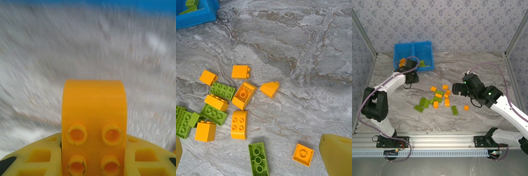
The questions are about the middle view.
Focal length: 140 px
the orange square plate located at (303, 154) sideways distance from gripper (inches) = right 4.1
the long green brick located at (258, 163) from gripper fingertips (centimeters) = 21.5
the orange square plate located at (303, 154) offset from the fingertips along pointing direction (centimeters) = 12.2
